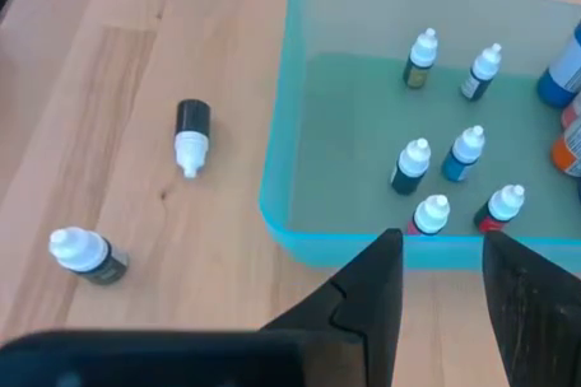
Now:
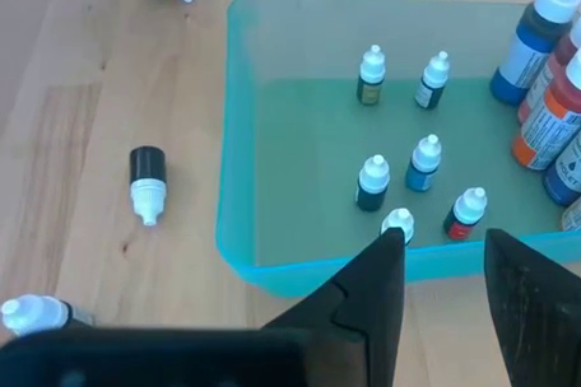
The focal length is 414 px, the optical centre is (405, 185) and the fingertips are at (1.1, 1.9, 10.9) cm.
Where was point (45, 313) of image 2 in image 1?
[89, 247]
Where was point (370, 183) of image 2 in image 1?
[409, 166]
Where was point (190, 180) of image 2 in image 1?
[233, 138]
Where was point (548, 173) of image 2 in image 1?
out of view
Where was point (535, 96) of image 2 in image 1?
out of view
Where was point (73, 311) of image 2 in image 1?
[112, 249]
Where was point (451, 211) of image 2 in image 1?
[485, 206]
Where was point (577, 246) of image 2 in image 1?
out of view
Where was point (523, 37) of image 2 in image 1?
[580, 40]
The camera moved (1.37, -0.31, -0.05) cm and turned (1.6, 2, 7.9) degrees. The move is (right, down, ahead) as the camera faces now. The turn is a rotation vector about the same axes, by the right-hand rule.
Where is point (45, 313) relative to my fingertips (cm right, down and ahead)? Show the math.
In image 1: (89, 247)
Lens distortion: small
Corrected for the turn = (89, 247) rotated by (-1.6, -2, -7.9) degrees = (76, 306)
Shift in x = 76 − 45 = 31 px
Pixels from centre = 76 − 405 = -329 px
Depth = (focal length × move right − pixels from centre × move ahead) ÷ shift = (414 × 1.37 − (-329) × (-0.05)) ÷ 31 = (567.18 − 16.45) ÷ 31 = 550.73 ÷ 31 = 17.8 cm
Right of the camera ≈ -15.7 cm
Down from the camera ≈ 5.6 cm
Offset = (right, down, depth) − fingertips = (-15.7, 5.6, 17.8) − (1.1, 1.9, 10.9) = (-16.8, 3.7, 6.9) cm
Between the fingers? no
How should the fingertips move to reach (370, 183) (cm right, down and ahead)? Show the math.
In image 1: (409, 166)
Lens distortion: small
Corrected for the turn = (409, 166) rotated by (-1.6, -2, -7.9) degrees = (393, 178)
Shift in x = 393 − 370 = 23 px
Pixels from centre = 393 − 405 = -12 px
Depth = (focal length × move right − pixels from centre × move ahead) ÷ shift = (414 × 1.37 − (-12) × (-0.05)) ÷ 23 = (567.18 − 0.6) ÷ 23 = 566.58 ÷ 23 = 24.6 cm
Right of the camera = (x − centre x) × depth ÷ focal length = (370 − 405) × 24.6 ÷ 414 = -2.1 cm
Down from the camera = (y − centre y) × depth ÷ focal length = (183 − 185) × 24.6 ÷ 414 = -0.1 cm
Offset = (right, down, depth) − fingertips = (-2.1, -0.1, 24.6) − (1.1, 1.9, 10.9) = (-3.2, -2.0, 13.7) cm
Between the fingers? no
